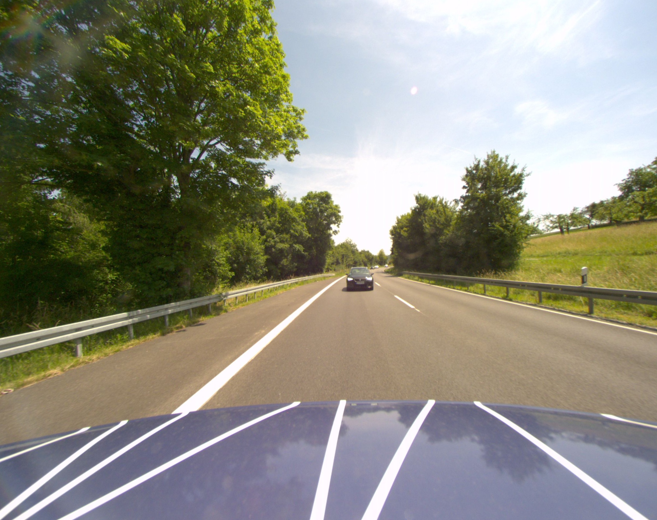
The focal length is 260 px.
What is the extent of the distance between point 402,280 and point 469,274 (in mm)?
7964

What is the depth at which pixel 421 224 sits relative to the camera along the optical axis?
38.4 meters

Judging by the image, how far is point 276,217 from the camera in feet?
121

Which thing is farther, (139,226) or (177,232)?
(177,232)

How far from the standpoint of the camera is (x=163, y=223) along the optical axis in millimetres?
10316

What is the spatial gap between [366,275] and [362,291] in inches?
90.9

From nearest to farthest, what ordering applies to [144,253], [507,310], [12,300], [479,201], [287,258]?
[507,310] → [144,253] → [12,300] → [479,201] → [287,258]

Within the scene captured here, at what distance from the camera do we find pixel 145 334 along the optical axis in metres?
7.37

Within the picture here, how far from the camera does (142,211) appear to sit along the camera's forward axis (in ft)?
32.7

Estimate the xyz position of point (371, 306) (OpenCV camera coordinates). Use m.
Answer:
(1.84, 1.96, 10.76)

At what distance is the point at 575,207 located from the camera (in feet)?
178

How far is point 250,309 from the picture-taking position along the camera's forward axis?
12.3m

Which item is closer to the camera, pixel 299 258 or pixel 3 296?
pixel 3 296

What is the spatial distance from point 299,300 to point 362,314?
5.09 meters

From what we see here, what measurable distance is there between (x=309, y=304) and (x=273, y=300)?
15.8ft

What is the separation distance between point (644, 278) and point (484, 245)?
436 inches

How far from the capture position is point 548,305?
10283 mm

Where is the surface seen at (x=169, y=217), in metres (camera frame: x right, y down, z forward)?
(-5.84, -1.54, 10.14)

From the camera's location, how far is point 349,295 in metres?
15.7

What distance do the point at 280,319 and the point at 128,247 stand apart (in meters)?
6.08

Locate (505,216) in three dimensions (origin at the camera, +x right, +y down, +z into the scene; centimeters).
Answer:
(1358, -331, 1933)

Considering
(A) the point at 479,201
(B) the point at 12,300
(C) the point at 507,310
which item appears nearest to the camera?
(C) the point at 507,310

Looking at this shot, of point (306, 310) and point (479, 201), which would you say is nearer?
point (306, 310)
